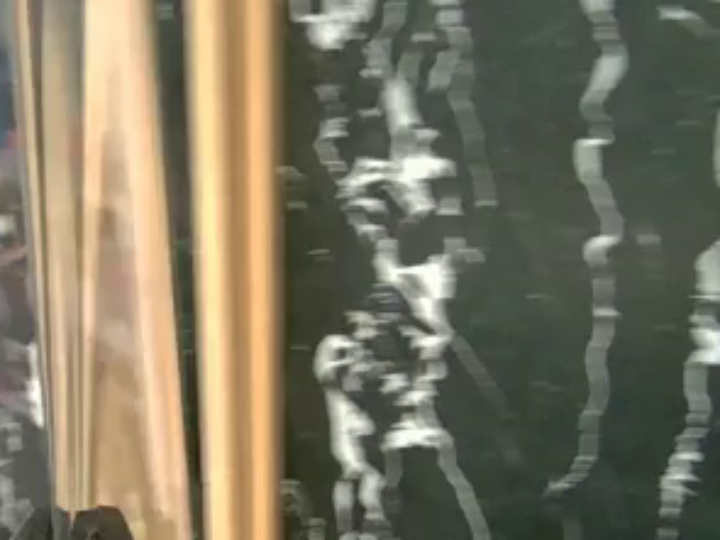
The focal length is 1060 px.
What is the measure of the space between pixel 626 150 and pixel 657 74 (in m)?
0.019

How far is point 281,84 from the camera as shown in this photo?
357mm

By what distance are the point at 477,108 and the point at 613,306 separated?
0.063m

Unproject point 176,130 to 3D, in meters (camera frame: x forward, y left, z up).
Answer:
(0.402, 0.069, 0.052)

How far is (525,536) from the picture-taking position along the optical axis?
0.320 meters

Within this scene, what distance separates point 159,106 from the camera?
15.96 inches

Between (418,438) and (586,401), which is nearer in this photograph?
(586,401)

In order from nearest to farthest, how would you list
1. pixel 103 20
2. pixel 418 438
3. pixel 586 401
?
pixel 586 401 < pixel 418 438 < pixel 103 20

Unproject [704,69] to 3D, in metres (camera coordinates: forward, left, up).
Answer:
(0.255, -0.071, 0.042)

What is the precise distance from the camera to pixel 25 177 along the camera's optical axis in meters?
0.501

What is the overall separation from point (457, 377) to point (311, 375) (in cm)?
6.8

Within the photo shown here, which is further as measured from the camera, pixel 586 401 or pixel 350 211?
pixel 350 211

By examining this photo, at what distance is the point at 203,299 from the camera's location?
1.264 feet

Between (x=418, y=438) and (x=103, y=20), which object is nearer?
(x=418, y=438)

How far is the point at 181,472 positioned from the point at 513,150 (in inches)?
8.64

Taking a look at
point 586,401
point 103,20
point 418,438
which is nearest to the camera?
point 586,401

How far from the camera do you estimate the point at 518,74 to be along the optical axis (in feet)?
0.949

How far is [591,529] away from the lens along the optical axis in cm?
30.2

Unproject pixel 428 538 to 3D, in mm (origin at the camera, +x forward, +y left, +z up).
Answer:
(353, -22, -88)

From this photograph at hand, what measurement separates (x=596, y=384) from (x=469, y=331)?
0.042m

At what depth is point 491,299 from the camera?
12.28 inches

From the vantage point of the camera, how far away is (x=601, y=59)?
0.893 ft

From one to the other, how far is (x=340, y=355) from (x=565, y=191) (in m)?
0.107
